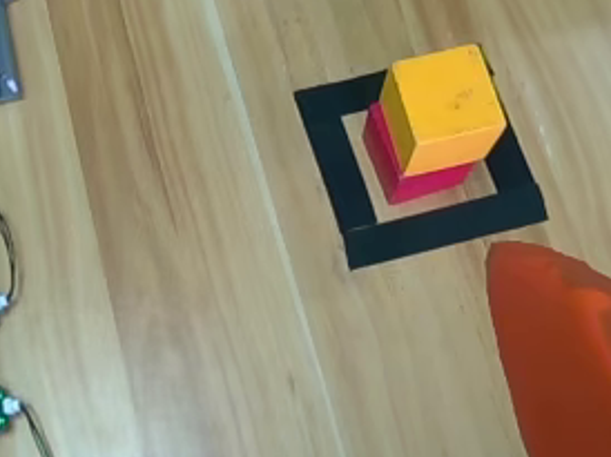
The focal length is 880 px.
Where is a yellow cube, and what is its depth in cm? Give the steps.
Pixel: (440, 101)
Edge pixels: (425, 56), (460, 166)
Apparent size = sqrt((460 - 425)^2 + (166 - 56)^2) = 115 px
Physical size ≈ 5.3 cm
Distance = focal length * physical size / apparent size = 880 * 5.3 / 115 = 40.6 cm
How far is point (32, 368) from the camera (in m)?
0.43
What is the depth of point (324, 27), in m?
0.48
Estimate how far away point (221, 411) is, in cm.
41.7
